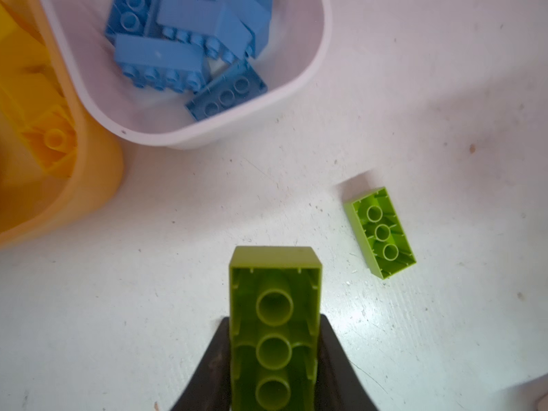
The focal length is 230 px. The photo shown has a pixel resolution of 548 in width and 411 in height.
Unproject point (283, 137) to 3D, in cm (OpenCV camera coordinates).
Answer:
(0.8, -5.7, 20.7)

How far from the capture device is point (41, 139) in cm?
15.2

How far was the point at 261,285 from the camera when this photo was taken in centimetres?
8.0

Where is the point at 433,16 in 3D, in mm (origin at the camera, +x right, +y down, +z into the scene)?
(152, -168, 222)

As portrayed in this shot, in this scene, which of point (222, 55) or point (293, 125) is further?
point (293, 125)

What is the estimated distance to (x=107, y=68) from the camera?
16.4 cm

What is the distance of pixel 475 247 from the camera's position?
0.221 m

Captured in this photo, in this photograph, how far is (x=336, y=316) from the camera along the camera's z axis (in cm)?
20.8

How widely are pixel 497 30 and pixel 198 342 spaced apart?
39.0 cm

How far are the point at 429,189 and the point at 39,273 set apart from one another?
0.348m

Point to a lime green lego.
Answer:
(275,284)

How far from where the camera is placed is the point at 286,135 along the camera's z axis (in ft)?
0.681

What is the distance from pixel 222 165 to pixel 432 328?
0.235 metres

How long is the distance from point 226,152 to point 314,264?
0.150 m

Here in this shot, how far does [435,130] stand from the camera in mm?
220

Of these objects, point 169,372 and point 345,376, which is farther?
point 169,372

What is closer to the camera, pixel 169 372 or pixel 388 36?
pixel 169 372

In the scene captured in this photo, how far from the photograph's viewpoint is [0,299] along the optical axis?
0.184 m
